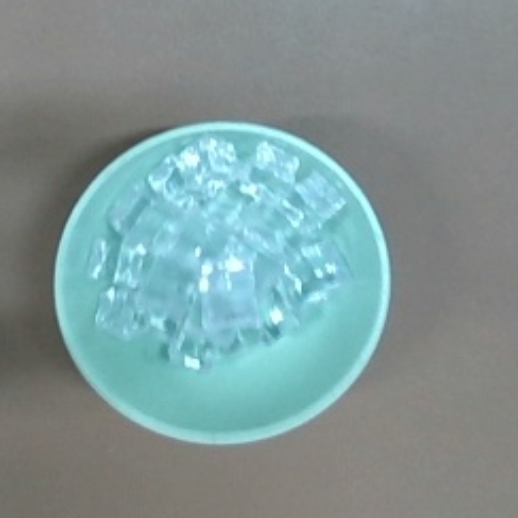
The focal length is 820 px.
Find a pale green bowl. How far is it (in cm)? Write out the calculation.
Location: (264, 391)
Opposite edges: (56, 283), (389, 283)
Span in the image = 389 − 56 = 333 px
True span ≈ 13.5 cm
Depth = focal length × true span / span in the image = 820 × 13.5 / 333 = 33.2 cm
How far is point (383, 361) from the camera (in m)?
0.397
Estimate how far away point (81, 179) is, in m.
0.373
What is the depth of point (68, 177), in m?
0.373
